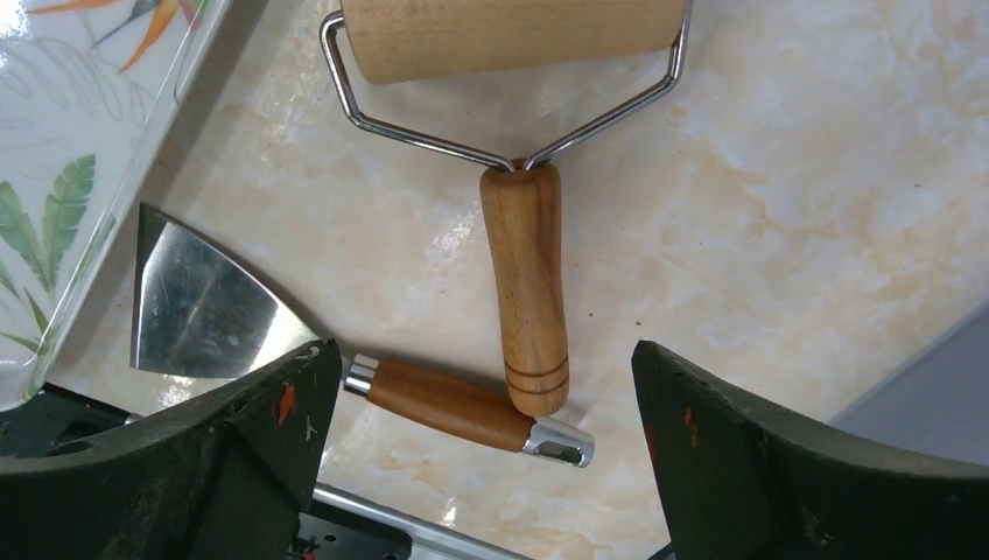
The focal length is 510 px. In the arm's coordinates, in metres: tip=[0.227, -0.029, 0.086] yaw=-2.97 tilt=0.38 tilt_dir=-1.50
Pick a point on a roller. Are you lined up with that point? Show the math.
Roller: pixel (527, 280)
Where the gripper would land: (477, 246)
Offset right in the picture: about 0.019 m
Offset up in the picture: about -0.002 m
Picture right, in the arm's axes = (cos(yaw), sin(yaw)) = (cos(-2.97), sin(-2.97)) = (-0.985, -0.171)
Picture up, in the arm's axes = (-sin(yaw), cos(yaw)) = (0.171, -0.985)
Move = offset right * picture right + offset up * picture up = 0.019 * (-0.985, -0.171) + (-0.002) * (0.171, -0.985) = (-0.019, -0.001) m
Goal = tip + move = (0.227, -0.029) + (-0.019, -0.001) = (0.208, -0.030) m
Distance to move = sqrt((-0.019)^2 + (-0.001)^2) = 0.019 m
Lined up (within 0.02 m)? 0.019 < 0.02, so yes
